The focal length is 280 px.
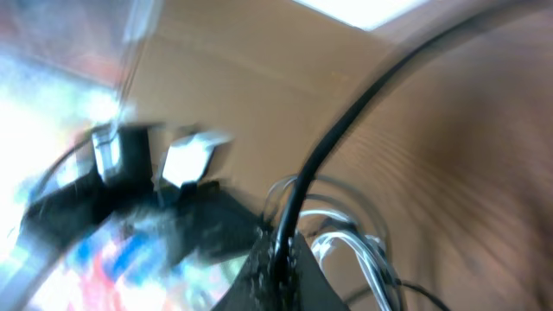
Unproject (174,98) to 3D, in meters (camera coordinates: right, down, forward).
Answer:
(-0.302, -0.169, 0.855)

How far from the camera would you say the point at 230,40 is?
2.718 feet

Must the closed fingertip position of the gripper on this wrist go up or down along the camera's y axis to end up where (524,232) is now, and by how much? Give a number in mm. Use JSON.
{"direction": "down", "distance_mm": 23}

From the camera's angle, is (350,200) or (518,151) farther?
(350,200)

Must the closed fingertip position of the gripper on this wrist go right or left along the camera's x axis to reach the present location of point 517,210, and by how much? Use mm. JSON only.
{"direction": "right", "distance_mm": 188}

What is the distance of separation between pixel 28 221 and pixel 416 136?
1.527 ft

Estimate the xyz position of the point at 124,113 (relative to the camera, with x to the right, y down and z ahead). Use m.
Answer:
(-0.462, -0.126, 0.864)

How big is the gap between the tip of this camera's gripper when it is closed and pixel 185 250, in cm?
20.1

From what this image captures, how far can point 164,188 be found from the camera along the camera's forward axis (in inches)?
11.44

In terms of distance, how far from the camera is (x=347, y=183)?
1.724 feet

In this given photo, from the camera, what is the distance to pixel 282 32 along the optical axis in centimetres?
82.9

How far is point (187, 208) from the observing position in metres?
0.267

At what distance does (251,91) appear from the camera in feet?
2.814

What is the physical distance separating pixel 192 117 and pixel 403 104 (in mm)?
626

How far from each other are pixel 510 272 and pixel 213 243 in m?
0.239

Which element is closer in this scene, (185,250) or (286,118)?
(185,250)

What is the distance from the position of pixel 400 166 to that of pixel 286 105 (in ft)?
1.745

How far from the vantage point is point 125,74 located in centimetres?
84.7

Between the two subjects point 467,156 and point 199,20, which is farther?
point 199,20

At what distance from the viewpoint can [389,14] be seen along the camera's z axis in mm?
656

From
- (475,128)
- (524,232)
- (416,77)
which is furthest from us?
(416,77)

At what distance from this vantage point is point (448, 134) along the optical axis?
1.043 feet

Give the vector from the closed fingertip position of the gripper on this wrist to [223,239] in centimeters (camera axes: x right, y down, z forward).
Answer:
(-4.8, 4.6, 17.1)

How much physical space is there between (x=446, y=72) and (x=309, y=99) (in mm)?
523

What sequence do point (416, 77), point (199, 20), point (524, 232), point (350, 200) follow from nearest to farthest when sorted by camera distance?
point (524, 232) < point (416, 77) < point (350, 200) < point (199, 20)

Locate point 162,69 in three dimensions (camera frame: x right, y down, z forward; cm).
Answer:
(-33.4, -25.5, 84.0)

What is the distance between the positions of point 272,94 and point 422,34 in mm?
470
